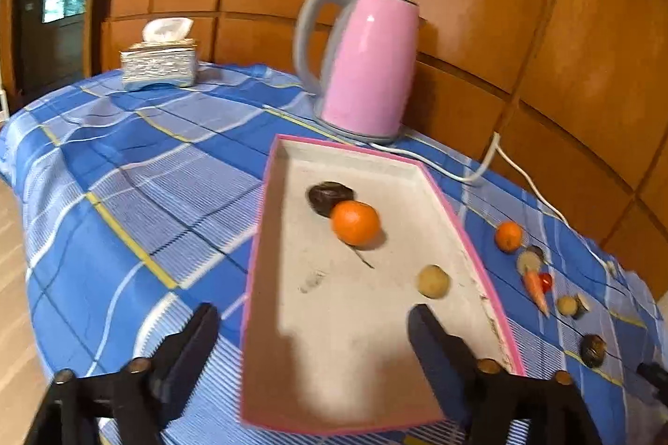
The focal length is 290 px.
which way does the white tray @ (329, 360) need to move to get to the carrot? left or right?

Right

Going by the photo, to move the white tray @ (329, 360) to where the blue checked cloth @ (136, 191) is, would you go right or left?

Left

The carrot is the target. Which way does the orange fruit @ (355, 221) have to move in the image to reach it, right or left?

Right

Image question: is the white tray @ (329, 360) up or down from the carrot?

Down

Which way in the image, up or down, should the robot move the blue checked cloth @ (136, 191) to put it at the white tray @ (329, 360)?

Down

